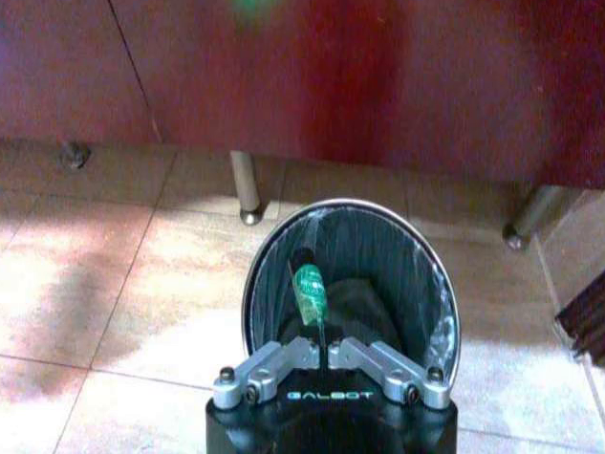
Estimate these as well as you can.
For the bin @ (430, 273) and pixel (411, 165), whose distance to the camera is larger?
Probably pixel (411, 165).
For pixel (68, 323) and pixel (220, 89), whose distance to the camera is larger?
Probably pixel (68, 323).
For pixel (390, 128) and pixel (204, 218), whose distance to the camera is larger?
Probably pixel (204, 218).
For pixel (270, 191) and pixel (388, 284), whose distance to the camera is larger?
Probably pixel (270, 191).
